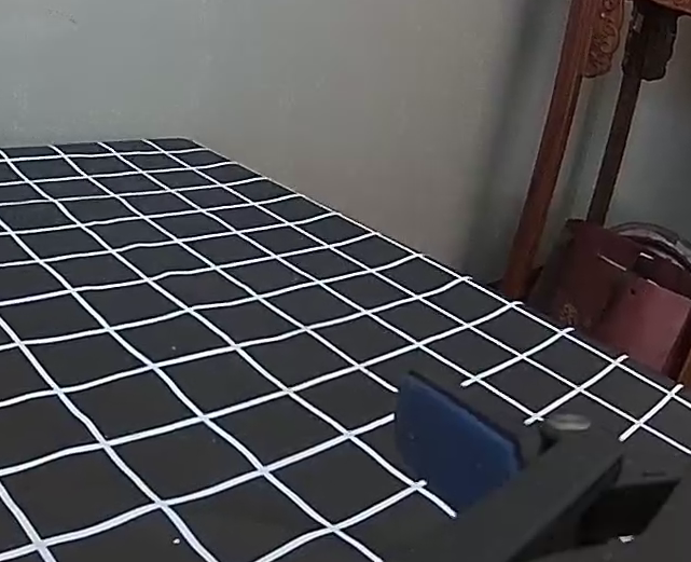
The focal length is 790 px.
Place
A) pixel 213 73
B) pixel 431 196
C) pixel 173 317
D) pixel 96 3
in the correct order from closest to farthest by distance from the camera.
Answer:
pixel 173 317 < pixel 96 3 < pixel 213 73 < pixel 431 196

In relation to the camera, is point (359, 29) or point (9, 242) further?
point (359, 29)

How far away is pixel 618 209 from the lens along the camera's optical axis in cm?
126.7

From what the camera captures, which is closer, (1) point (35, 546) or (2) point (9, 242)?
(1) point (35, 546)

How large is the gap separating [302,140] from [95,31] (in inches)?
10.79

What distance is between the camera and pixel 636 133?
1223 mm

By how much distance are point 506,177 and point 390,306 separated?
2.479ft

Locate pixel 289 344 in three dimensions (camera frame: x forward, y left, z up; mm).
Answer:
(387, 27, -31)

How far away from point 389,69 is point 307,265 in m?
0.453

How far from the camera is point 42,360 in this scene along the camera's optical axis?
0.321 metres

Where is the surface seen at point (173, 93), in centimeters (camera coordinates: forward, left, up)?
(66.8, 14.7, 16.2)

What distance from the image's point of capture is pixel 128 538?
243mm

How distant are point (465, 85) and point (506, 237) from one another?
30.3 cm

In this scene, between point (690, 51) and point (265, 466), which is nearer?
point (265, 466)

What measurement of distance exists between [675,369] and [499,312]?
0.578 m

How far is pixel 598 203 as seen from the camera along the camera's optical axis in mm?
1244

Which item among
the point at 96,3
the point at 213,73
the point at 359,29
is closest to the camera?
the point at 96,3

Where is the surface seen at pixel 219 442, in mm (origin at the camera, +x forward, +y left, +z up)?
(302, 46, -62)

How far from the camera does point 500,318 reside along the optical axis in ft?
1.518

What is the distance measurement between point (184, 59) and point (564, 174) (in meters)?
0.704

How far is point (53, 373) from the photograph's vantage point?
31.5 cm

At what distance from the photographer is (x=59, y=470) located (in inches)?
10.34

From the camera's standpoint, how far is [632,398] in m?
0.402
